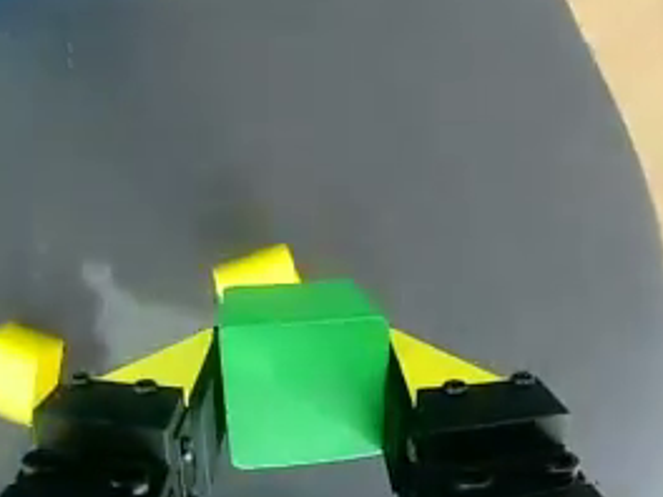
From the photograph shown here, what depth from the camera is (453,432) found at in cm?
7.7

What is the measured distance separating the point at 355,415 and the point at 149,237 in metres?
0.15

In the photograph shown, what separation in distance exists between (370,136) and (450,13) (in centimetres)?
7.1

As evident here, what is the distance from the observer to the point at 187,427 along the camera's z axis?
3.24 inches

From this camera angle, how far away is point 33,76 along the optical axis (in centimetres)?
20.6

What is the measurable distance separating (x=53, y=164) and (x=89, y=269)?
49mm

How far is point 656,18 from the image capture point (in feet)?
3.38

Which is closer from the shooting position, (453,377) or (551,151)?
(453,377)

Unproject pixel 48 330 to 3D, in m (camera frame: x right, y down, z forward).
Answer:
(-0.126, 0.042, 0.215)

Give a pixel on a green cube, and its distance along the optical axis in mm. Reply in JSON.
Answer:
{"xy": [300, 370], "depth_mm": 98}

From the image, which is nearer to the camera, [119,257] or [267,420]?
[267,420]

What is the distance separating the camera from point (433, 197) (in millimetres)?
228

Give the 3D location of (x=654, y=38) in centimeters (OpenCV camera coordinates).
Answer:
(78.4, -46.5, 103.2)

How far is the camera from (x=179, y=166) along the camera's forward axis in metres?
0.22

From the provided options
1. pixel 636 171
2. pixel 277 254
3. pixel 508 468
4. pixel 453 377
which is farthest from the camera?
pixel 636 171

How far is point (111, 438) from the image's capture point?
0.07 m

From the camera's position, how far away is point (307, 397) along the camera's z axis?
0.10 meters

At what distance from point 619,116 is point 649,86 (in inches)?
40.85
